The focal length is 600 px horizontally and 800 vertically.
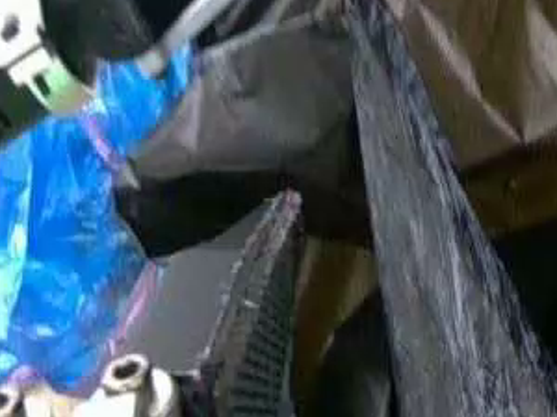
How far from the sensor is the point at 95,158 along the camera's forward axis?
0.756 metres

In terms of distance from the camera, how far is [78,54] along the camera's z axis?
7.97 inches

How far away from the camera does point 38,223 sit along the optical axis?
75.2 cm

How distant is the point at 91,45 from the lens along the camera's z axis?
199 mm
